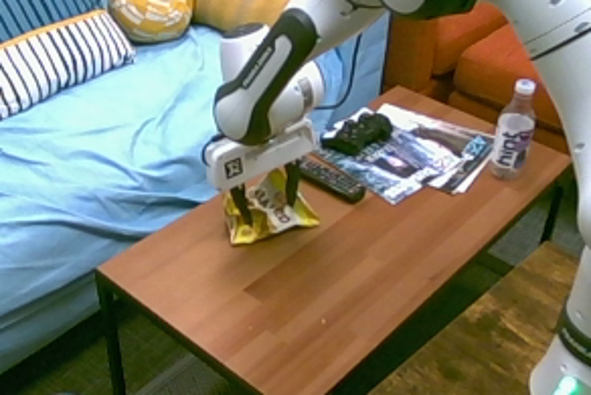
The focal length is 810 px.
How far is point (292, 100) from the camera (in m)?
1.16
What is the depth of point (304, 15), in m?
1.00
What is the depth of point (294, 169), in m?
1.39
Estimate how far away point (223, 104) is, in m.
1.14
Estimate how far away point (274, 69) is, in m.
1.06
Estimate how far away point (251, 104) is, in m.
1.11
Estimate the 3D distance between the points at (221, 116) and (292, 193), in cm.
30.6
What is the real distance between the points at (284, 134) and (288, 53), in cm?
31.9
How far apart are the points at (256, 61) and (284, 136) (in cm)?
28.6
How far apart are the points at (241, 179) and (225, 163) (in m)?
0.05
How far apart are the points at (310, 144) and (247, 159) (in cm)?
12.2
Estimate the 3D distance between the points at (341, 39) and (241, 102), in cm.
17.2
